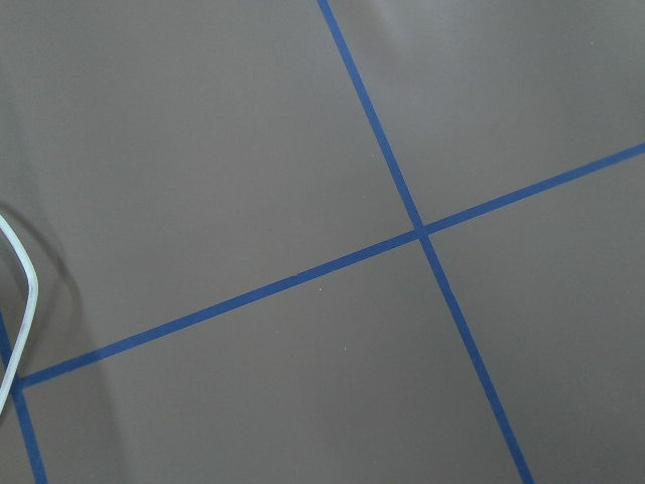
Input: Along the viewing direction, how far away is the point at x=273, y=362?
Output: 43.9 centimetres
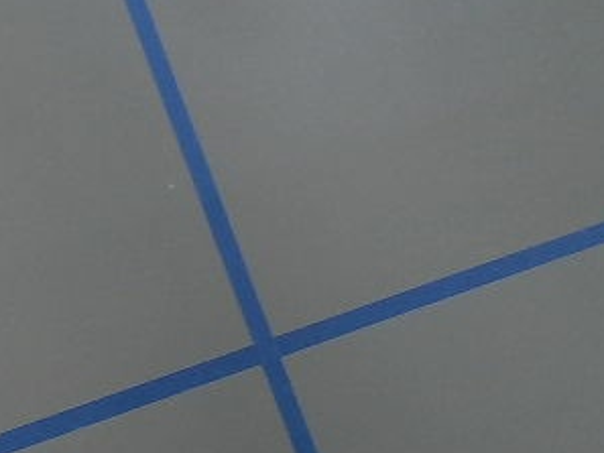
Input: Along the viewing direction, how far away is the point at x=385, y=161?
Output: 48.7 centimetres
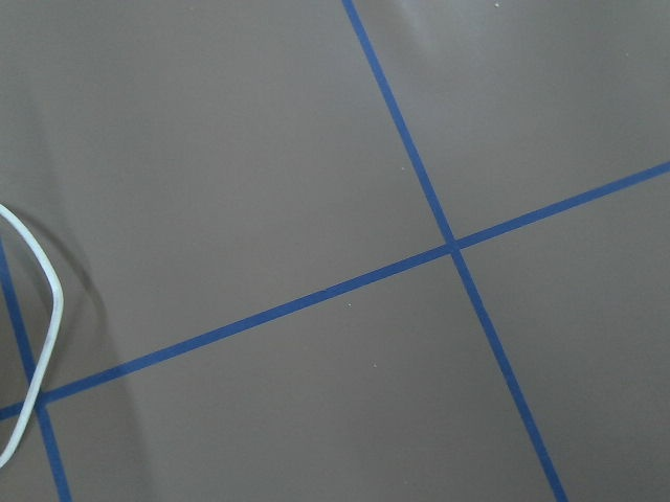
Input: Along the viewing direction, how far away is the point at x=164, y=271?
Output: 45.5 centimetres
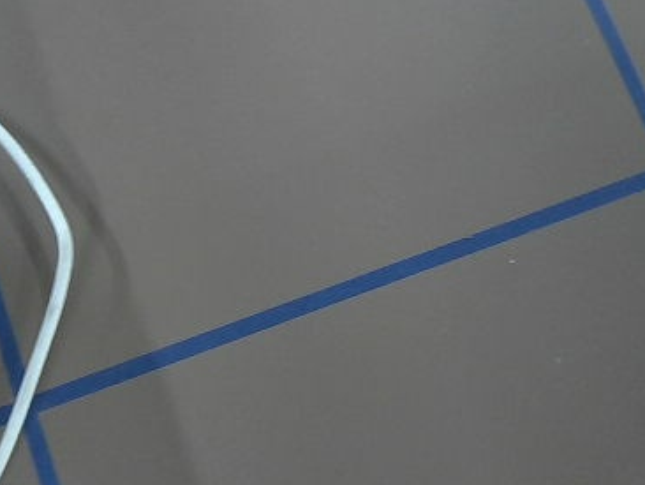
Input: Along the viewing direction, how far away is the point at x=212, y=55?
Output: 49.4 centimetres
